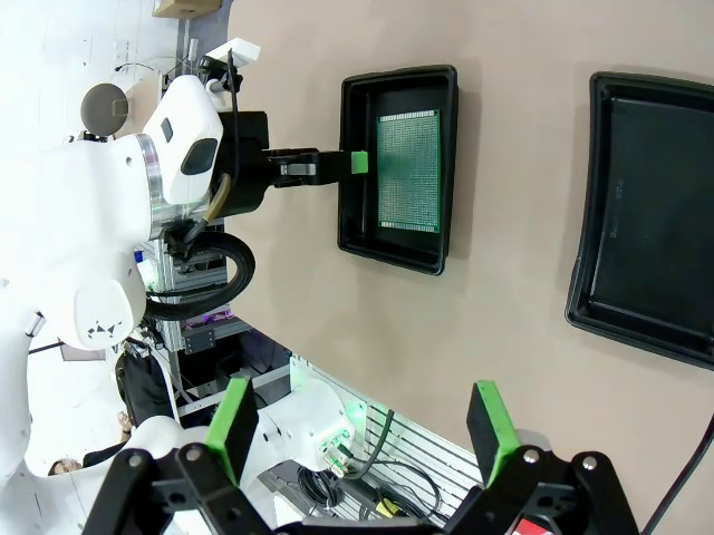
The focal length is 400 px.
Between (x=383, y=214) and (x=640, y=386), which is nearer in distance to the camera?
(x=640, y=386)

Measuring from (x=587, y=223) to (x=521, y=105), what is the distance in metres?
0.118

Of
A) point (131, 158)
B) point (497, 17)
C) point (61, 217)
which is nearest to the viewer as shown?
point (61, 217)

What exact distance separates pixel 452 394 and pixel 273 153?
302 millimetres

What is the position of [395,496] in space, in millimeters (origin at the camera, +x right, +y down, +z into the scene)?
(78, 437, 714)

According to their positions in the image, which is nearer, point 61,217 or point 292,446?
point 61,217

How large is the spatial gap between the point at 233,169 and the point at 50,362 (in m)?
2.926

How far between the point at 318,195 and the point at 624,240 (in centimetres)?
36.0

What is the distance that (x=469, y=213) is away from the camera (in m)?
0.356

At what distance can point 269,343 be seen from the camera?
2.486 m

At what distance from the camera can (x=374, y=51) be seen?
39.0 centimetres

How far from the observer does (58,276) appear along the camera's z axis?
0.712ft

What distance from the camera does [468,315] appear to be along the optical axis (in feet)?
1.239

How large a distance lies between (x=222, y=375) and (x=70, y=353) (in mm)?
1137

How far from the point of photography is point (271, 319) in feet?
2.109

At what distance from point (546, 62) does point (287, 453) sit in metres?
0.722

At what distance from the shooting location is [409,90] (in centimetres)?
36.9

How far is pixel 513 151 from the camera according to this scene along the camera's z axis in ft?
1.018

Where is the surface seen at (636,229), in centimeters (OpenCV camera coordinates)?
(21.1, -3.7, 24.7)

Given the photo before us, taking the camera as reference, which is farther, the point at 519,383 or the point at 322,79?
the point at 322,79

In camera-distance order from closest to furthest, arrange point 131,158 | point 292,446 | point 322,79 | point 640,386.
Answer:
point 131,158
point 640,386
point 322,79
point 292,446

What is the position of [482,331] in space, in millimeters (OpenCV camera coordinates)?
(121, 51, 368)

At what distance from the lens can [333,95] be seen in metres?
0.446
